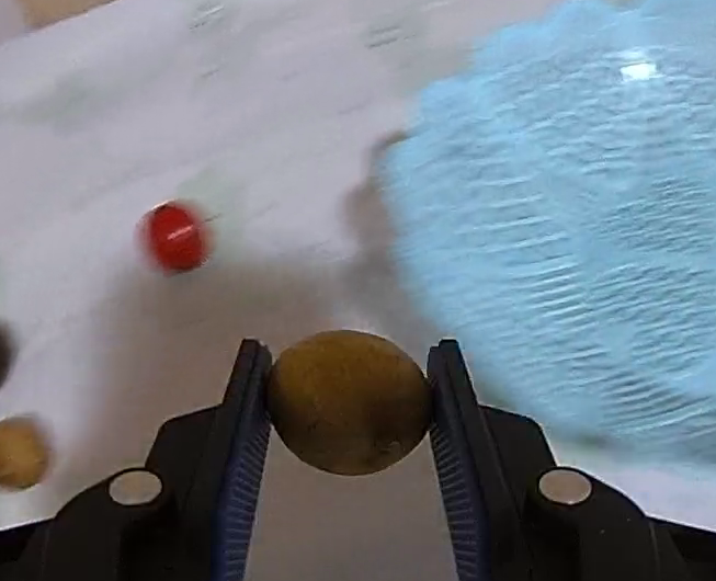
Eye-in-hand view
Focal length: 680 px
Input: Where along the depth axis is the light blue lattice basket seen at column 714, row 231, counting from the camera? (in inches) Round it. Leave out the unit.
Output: 9
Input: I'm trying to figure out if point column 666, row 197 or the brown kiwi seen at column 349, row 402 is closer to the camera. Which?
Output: brown kiwi seen at column 349, row 402
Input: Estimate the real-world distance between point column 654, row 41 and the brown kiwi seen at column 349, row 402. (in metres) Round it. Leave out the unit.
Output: 0.22
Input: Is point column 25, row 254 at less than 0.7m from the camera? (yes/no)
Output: Yes.
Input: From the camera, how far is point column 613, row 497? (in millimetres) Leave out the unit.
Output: 76
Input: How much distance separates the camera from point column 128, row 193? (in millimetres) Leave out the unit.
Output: 320
